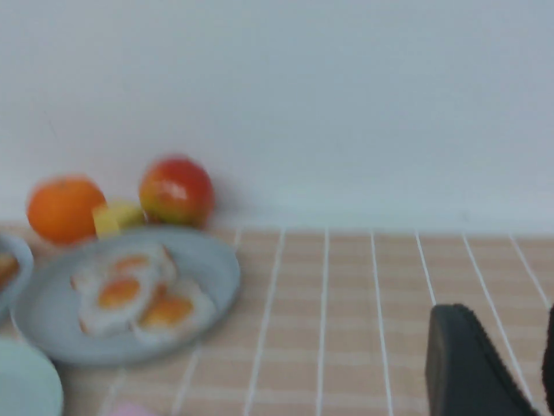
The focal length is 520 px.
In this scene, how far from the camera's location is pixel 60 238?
1.784 feet

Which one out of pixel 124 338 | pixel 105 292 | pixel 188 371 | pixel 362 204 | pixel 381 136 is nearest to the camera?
pixel 188 371

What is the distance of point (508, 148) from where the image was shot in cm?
54.5

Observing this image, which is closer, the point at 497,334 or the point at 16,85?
the point at 497,334

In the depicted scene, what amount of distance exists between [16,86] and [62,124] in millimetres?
60

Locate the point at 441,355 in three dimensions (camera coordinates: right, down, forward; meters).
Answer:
(0.030, 0.027, 0.095)

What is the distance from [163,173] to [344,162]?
7.67 inches

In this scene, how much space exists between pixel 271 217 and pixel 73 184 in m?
0.212

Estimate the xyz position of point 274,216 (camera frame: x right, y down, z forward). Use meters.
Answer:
(-0.003, 0.010, 0.602)

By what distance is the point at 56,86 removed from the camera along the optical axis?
58.6cm

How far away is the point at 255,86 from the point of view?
554 millimetres

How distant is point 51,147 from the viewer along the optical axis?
623 mm

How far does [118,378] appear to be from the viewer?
38.3 centimetres

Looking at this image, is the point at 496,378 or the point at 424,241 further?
the point at 424,241

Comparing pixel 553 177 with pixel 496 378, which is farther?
pixel 553 177

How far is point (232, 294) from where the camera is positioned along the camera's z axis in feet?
1.461

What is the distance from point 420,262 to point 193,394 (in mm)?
253

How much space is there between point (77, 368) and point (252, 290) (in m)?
0.155

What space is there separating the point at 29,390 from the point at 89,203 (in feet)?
0.729

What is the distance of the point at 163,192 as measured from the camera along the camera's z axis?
0.534 m

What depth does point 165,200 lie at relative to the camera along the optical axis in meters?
0.535

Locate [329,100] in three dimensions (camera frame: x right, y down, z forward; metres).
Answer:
(0.055, -0.113, 0.549)

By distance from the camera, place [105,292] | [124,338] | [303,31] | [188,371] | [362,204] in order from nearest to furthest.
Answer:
1. [188,371]
2. [124,338]
3. [105,292]
4. [303,31]
5. [362,204]
